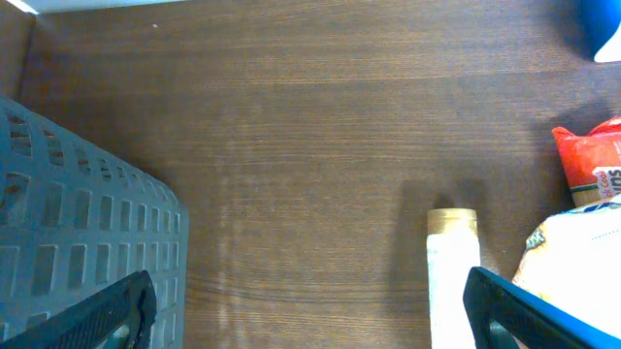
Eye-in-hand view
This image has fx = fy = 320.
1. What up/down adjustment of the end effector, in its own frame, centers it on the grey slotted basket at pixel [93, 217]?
50 mm down
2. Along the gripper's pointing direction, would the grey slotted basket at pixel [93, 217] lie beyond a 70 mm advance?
Yes
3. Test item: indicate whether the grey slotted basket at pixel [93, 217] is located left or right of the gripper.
Left
